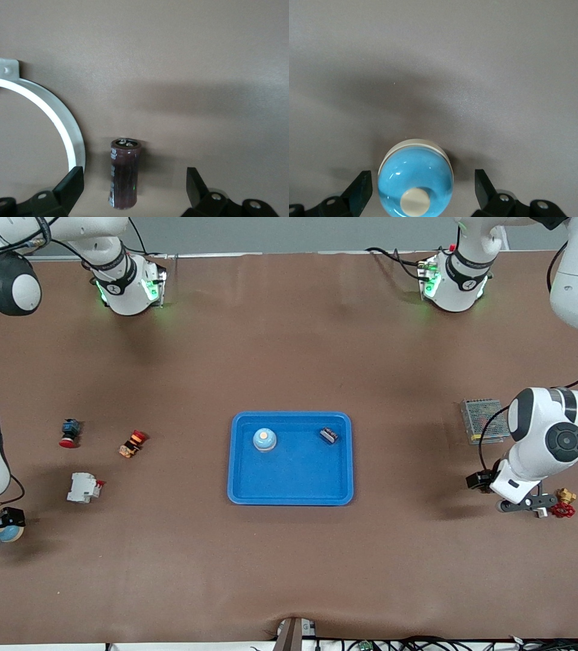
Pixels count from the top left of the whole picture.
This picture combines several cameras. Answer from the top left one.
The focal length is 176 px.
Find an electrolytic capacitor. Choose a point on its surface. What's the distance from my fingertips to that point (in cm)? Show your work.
Where the fingertips would meet: pixel (134, 176), depth ≈ 16.4 cm
Electrolytic capacitor: pixel (125, 174), depth ≈ 15.9 cm
Ahead = object depth − fingertip depth = 15.9 − 16.4 = -0.5 cm
Right of the fingertips ≈ -0.8 cm
Down from the fingertips ≈ -0.4 cm
Total distance = √(ahead² + right² + down²) = √((-0.5)² + (-0.8)² + (-0.4)²) = 1.0 cm
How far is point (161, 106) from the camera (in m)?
0.174
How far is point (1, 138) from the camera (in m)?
0.196
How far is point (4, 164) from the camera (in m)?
0.200
